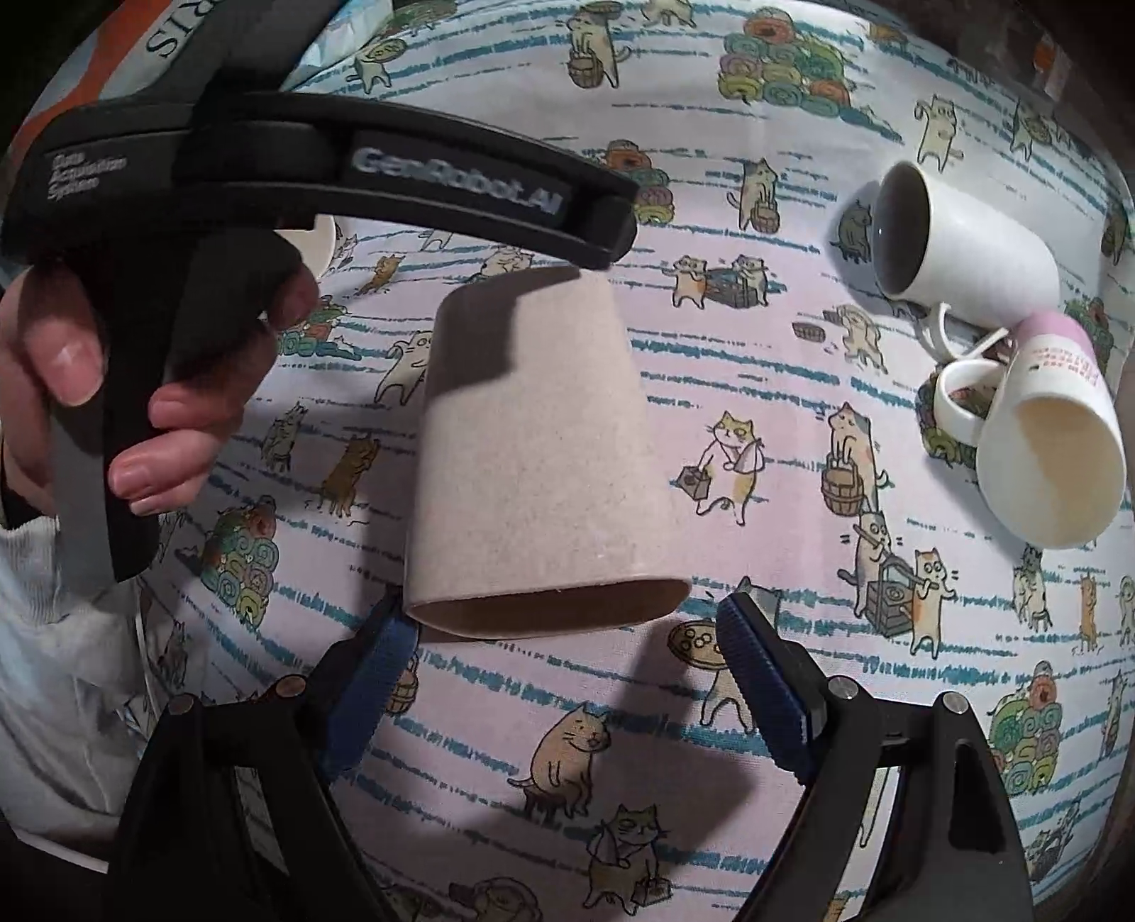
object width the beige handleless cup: 6.0 cm
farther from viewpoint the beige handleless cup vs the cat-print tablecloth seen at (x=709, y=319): The cat-print tablecloth
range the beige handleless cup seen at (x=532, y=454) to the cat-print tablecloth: 13.6 cm
